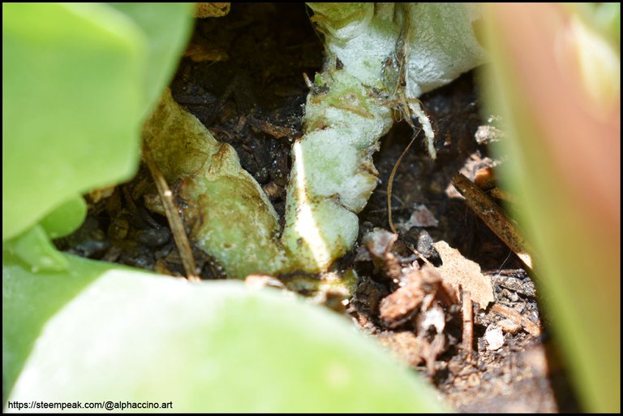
How long is the small wood chip at (464,275) (mm)? Leave out the unit.
Answer: 13
Looking at the picture, what's the actual width of the thin stick at (172,217) (mm)? Leave out the unit.
Answer: 2
Which has the larger depth value, the thin stick at (172,217) or the blurred green leaf at (565,179)?
Answer: thin stick
